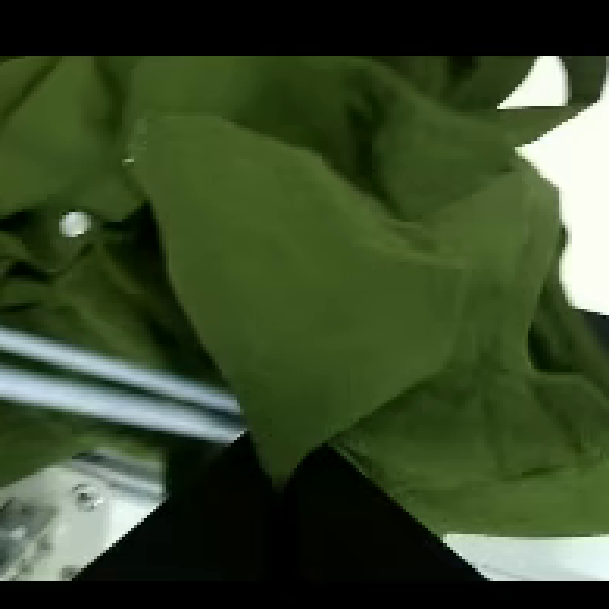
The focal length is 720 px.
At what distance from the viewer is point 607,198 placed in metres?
0.422

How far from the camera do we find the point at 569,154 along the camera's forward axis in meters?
0.418

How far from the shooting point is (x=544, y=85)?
0.403 m

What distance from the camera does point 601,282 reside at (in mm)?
430

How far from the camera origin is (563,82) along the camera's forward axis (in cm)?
40.1

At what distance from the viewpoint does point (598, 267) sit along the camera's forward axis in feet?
1.406

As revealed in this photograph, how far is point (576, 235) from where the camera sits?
1.402 feet

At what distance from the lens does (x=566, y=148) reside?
16.44 inches
